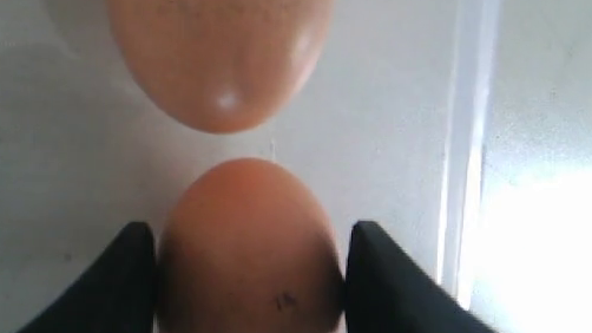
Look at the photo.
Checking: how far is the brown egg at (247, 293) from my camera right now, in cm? 10.2
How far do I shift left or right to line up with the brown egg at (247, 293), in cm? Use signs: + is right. -0.1
